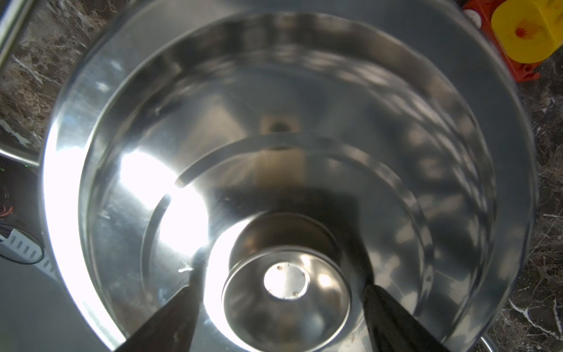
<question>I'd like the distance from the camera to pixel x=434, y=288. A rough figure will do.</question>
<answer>11cm</answer>
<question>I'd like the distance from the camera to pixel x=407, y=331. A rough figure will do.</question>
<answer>6cm</answer>
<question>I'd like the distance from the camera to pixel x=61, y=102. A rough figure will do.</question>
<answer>9cm</answer>
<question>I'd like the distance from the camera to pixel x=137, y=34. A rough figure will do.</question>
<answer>8cm</answer>
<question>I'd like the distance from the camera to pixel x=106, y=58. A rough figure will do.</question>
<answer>8cm</answer>
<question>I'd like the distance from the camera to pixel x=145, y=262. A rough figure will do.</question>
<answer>11cm</answer>
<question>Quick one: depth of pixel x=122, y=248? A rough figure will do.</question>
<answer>11cm</answer>
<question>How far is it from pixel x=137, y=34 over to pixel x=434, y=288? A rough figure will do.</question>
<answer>18cm</answer>
